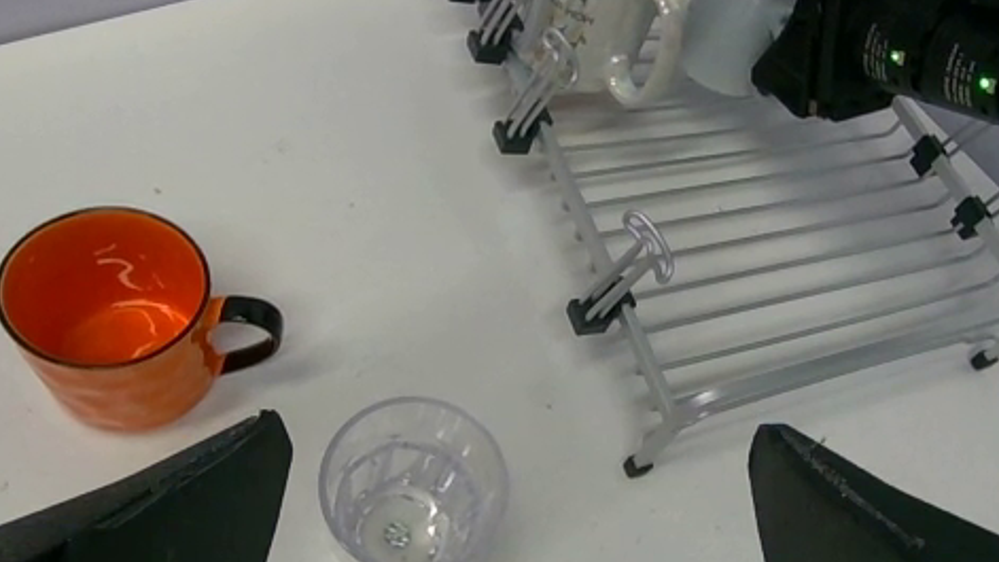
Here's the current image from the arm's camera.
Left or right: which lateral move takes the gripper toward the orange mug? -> Left.
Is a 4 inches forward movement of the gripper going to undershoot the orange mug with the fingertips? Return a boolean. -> True
